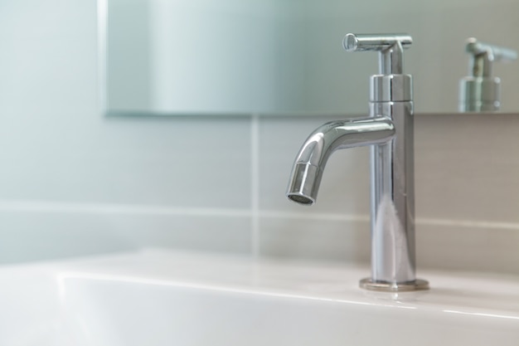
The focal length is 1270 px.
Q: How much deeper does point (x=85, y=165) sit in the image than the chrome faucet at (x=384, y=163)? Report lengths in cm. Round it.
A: 22
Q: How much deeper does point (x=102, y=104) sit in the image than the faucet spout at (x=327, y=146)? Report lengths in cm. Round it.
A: 27
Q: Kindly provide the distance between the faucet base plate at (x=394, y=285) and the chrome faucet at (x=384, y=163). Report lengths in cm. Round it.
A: 9
